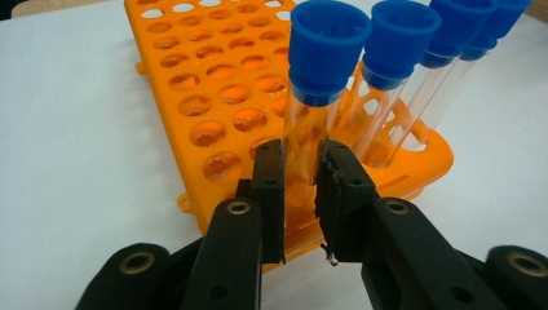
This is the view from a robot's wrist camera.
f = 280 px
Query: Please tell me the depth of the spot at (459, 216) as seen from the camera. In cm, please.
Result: Roughly 16.7 cm from the viewpoint.
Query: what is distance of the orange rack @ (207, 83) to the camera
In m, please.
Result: I'd say 0.163 m.
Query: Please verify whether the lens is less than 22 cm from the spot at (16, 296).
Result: yes
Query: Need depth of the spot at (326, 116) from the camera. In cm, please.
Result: The depth is 6.7 cm.
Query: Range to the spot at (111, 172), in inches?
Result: It's roughly 7.2 in from the lens.
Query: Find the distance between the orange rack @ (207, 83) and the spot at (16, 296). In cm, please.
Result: About 14.6 cm.
